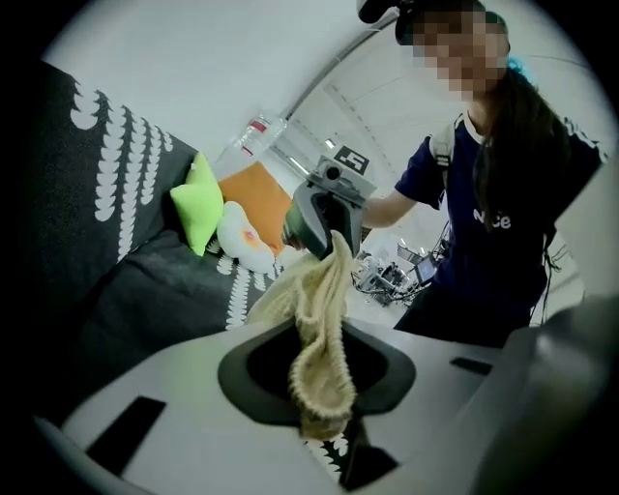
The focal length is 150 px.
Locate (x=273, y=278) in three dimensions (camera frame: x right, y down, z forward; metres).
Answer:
(-0.160, 0.141, 0.601)

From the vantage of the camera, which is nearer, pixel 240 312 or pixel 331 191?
pixel 331 191

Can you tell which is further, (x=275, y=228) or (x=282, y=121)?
(x=282, y=121)

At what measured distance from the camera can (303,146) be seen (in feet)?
13.637

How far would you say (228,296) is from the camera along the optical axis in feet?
1.101

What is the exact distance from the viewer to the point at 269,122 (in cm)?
94.7

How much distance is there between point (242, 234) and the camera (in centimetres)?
53.1

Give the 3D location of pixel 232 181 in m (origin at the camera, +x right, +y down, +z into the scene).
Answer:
(-0.412, -0.342, 0.681)

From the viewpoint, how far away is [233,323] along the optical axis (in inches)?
10.87

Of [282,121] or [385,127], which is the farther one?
[385,127]

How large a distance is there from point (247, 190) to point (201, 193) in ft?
1.172

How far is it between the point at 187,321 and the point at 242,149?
121.8 centimetres

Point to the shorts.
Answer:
[319,372]

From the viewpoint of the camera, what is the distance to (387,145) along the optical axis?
90.61 inches

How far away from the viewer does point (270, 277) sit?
585mm

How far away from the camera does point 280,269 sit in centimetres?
76.6

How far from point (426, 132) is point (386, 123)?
66.8 cm

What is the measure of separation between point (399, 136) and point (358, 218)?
2944 mm
